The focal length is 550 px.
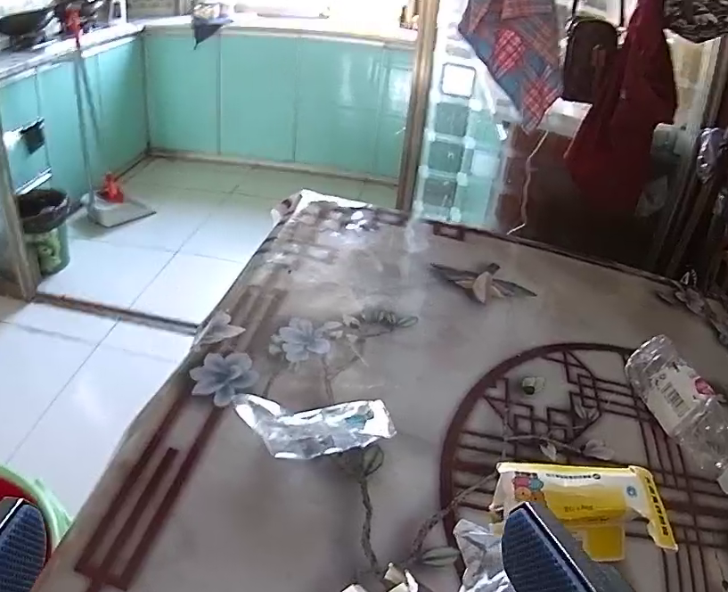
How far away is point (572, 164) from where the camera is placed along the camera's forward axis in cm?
107.4

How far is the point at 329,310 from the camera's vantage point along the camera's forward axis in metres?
0.558

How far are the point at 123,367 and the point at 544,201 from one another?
1.222 metres

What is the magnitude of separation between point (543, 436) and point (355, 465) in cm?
17.4

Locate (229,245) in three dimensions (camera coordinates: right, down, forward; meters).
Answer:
(-0.526, -0.203, 2.107)

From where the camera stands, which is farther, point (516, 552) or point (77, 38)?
point (77, 38)

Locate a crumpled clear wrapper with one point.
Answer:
(316, 426)

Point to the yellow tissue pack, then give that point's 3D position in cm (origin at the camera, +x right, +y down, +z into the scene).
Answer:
(584, 497), at (15.7, 13.4, 33.9)

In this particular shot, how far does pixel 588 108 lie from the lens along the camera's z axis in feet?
3.445

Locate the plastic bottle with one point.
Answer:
(682,404)

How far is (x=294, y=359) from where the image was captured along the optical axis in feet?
1.606

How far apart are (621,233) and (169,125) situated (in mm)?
2352

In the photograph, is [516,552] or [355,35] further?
[355,35]

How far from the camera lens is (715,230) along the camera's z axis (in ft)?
3.247

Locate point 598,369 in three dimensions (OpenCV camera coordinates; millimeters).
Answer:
(251, 72, 539)

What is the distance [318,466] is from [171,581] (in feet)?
0.462

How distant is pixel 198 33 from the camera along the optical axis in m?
2.401

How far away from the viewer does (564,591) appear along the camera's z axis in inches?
3.34

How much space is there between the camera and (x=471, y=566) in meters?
0.308

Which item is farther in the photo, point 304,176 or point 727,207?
point 304,176
